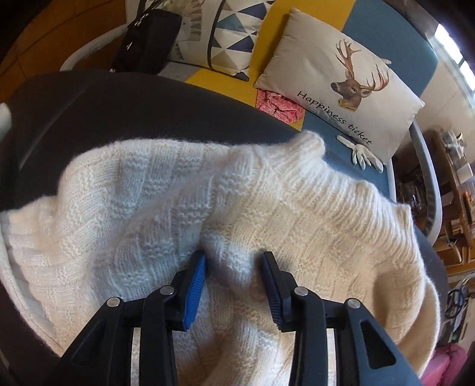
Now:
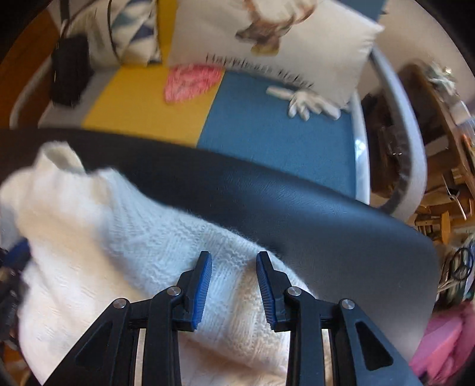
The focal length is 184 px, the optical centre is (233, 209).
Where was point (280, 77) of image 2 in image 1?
[349, 129]
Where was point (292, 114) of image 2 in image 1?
[355, 162]
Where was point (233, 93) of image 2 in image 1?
[314, 131]
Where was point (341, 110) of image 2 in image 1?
[383, 165]
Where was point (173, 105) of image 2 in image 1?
hidden
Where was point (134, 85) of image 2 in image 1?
[222, 89]
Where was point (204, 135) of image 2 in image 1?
hidden
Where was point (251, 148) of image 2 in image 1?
hidden
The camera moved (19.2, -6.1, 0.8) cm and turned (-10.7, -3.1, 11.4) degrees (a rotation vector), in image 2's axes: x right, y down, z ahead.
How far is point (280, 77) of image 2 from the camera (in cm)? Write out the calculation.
Same point in image 1: (349, 129)
Lens distortion: too large to triangulate
Estimated depth ≈ 35.2 cm
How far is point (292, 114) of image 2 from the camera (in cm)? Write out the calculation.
Same point in image 1: (355, 162)
Lens distortion: too large to triangulate
Estimated depth ≈ 36.8 cm
